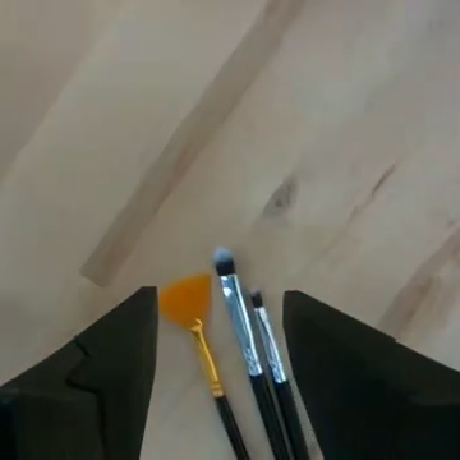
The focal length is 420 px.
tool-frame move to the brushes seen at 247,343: 1.5 cm right; 4.0 cm down; 4.1 cm forward
